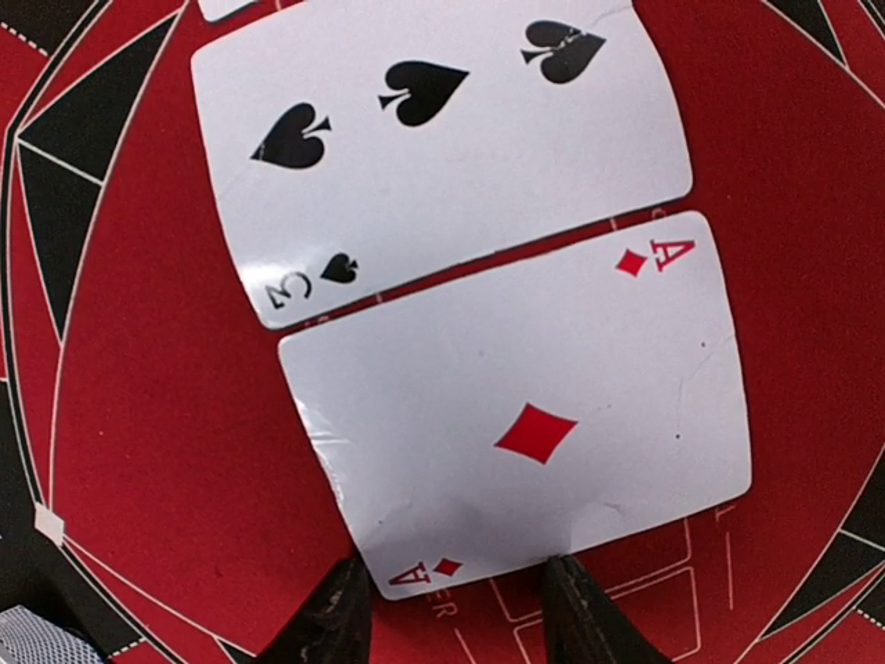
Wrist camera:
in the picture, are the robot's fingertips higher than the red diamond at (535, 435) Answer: No
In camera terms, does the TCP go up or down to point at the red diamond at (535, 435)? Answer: Up
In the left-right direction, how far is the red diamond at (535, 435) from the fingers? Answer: Right 15 mm
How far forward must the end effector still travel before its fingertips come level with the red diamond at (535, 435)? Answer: 8 mm
